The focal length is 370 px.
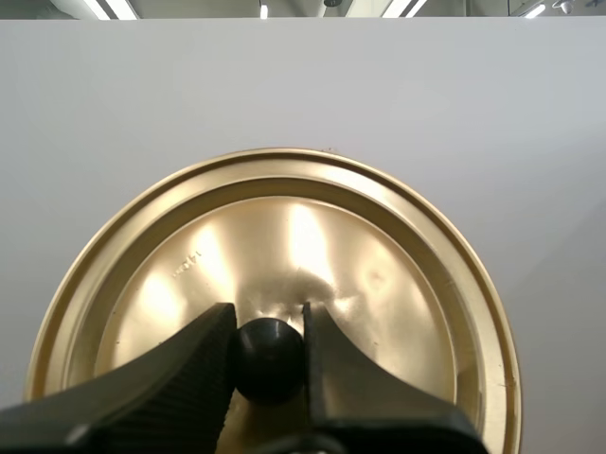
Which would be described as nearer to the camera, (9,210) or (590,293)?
(9,210)

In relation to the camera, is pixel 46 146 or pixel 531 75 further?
pixel 531 75

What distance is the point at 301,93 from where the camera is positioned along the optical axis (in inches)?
20.61

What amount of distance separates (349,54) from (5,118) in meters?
0.467

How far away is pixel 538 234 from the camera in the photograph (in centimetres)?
54.1

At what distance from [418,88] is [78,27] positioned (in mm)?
472

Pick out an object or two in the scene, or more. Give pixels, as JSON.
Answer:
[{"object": "lid", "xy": [284, 236]}]

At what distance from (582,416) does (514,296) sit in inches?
8.89

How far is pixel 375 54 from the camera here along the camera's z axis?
532mm

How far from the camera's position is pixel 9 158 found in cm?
46.5

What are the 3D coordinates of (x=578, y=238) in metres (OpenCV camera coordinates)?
(0.406, 0.019, 0.551)

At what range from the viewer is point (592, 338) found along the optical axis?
0.560 metres

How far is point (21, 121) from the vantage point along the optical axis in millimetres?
473

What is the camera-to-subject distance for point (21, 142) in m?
0.470

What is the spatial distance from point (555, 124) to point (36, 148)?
28.97 inches

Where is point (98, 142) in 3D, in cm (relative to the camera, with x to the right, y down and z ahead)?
(-28.0, -11.1, 48.3)

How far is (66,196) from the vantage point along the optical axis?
0.469 metres

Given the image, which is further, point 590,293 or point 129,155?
point 590,293
